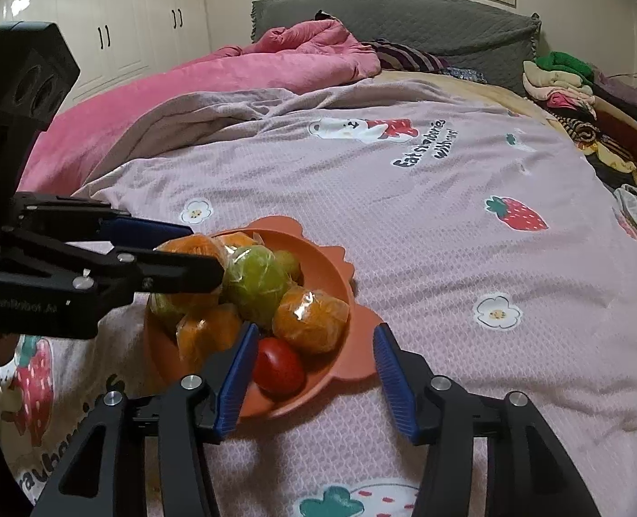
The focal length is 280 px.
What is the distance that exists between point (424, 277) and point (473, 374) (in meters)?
0.075

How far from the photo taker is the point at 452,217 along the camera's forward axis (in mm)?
224

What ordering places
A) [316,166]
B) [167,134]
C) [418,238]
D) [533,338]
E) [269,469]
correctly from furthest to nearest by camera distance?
[167,134] → [316,166] → [418,238] → [533,338] → [269,469]

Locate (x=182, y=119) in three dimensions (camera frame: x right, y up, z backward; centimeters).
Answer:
(-21.4, 22.1, -35.9)

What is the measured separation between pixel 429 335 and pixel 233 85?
537mm

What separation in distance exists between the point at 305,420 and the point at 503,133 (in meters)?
0.578

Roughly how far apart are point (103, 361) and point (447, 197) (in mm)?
330

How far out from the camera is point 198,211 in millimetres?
251

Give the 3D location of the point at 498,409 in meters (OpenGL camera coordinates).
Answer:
(0.054, -0.045, -0.060)

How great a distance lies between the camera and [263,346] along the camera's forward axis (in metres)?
0.136

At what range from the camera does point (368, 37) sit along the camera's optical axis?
4.580 ft

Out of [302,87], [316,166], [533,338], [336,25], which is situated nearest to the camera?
[533,338]

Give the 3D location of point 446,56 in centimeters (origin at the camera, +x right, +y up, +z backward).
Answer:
(81.0, 127.2, -124.8)

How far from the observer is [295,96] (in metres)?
0.503

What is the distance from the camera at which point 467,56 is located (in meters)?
1.187

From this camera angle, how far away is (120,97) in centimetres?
36.8

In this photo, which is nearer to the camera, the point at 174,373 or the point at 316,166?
the point at 174,373

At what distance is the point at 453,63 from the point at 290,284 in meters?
1.860

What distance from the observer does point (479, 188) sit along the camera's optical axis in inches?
10.31

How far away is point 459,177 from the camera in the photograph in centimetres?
27.9

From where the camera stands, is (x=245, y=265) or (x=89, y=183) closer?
(x=245, y=265)

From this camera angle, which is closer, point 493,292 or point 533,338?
point 533,338

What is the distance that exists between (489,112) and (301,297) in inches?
27.88
